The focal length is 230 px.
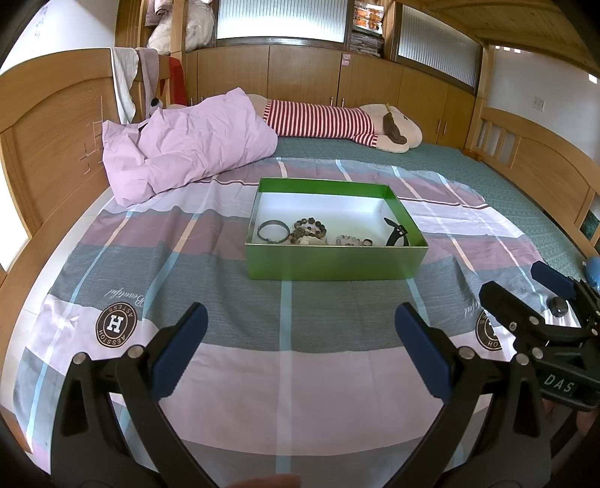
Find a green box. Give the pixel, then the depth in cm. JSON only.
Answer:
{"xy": [334, 261], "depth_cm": 31.9}

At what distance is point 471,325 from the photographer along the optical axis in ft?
0.918

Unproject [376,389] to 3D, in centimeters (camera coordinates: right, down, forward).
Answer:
(9.0, 17.7, 21.8)

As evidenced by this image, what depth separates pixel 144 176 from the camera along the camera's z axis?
17.69 inches

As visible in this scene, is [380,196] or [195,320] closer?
[195,320]

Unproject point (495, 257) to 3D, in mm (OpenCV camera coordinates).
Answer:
(476, 46, 411)

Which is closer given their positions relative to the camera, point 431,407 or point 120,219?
point 431,407

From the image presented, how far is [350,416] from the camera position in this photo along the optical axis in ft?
0.633

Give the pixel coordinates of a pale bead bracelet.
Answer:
[347, 240]

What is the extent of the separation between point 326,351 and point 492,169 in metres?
1.598

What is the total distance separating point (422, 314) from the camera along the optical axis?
301 mm

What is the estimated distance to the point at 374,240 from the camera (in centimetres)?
43.4

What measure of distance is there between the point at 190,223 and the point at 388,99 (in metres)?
1.265

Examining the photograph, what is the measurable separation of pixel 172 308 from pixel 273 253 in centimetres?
16.7

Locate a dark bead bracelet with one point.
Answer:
[308, 229]

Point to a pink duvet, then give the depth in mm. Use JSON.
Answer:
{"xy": [188, 150], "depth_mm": 530}

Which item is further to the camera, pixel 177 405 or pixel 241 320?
pixel 241 320

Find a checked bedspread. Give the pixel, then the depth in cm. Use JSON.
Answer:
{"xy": [225, 300], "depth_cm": 30.4}

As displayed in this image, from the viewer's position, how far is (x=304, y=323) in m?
0.289

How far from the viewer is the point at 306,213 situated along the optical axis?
18.71 inches

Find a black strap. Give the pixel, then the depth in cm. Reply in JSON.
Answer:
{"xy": [396, 233], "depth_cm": 34.2}

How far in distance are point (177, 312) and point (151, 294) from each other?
0.047 m

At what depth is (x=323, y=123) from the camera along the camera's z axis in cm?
94.4
